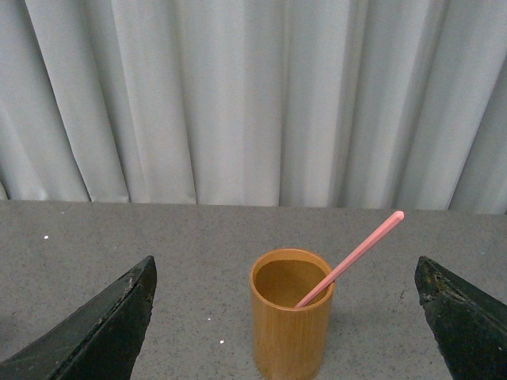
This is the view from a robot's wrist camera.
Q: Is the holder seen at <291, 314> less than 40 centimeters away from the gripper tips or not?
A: yes
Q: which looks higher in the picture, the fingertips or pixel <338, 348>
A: the fingertips
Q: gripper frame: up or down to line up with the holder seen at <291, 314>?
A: down
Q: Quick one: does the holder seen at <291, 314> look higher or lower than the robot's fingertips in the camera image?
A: lower
